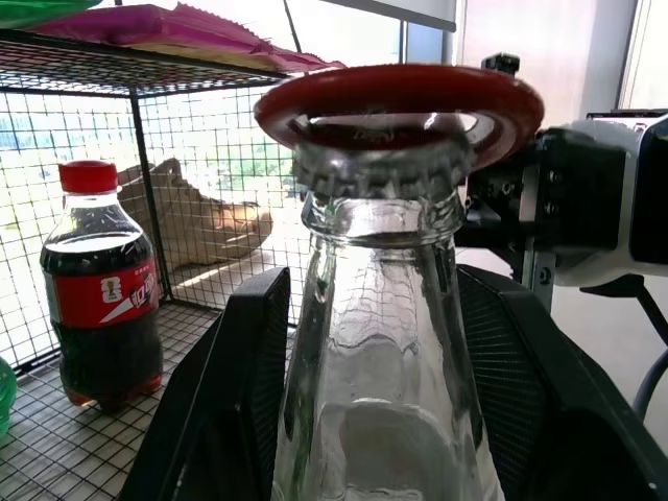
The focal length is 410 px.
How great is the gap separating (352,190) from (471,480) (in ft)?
0.195

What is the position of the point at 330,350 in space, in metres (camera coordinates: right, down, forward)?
(-0.001, 0.019, 0.079)

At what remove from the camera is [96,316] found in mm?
232

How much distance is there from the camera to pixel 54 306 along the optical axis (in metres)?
0.232

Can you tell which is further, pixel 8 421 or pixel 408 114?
pixel 8 421

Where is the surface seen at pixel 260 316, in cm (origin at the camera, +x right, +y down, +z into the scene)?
(-1.4, 1.3, 7.9)

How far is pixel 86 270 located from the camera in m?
0.224

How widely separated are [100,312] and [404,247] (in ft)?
0.705

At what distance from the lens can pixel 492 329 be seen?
0.077 m

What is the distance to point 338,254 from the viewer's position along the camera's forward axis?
0.264ft

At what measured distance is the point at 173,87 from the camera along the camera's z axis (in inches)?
12.47

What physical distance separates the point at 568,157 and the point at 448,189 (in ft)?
0.301

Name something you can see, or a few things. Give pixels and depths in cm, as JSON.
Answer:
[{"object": "crimped metal cap", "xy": [382, 171], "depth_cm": 7.3}]

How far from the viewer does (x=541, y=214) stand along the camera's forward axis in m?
0.148

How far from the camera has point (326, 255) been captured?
82 mm

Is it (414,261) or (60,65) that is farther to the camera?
(60,65)

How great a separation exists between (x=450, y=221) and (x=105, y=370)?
0.244 meters

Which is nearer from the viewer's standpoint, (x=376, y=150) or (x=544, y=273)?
(x=376, y=150)
